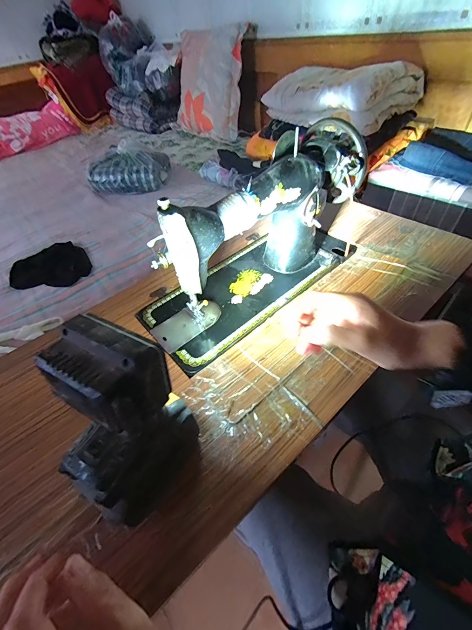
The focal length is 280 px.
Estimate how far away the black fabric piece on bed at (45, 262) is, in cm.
82.4
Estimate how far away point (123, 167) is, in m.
1.08
